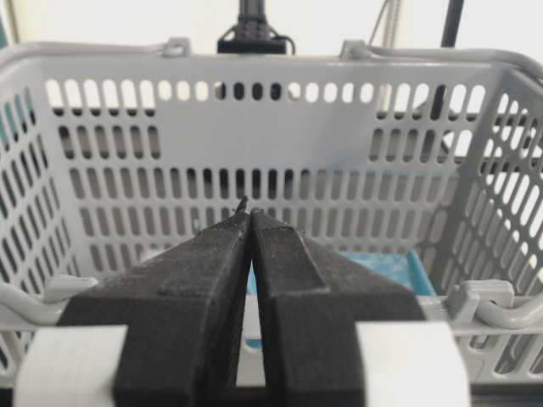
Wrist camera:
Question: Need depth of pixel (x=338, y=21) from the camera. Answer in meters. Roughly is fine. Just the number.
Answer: 0.94

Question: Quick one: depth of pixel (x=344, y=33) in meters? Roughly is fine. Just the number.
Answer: 0.95

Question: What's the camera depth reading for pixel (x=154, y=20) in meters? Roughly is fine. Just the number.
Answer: 0.94

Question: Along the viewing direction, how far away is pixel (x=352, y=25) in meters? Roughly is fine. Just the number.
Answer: 0.94

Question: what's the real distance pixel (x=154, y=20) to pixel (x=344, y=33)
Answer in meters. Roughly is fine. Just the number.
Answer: 0.33

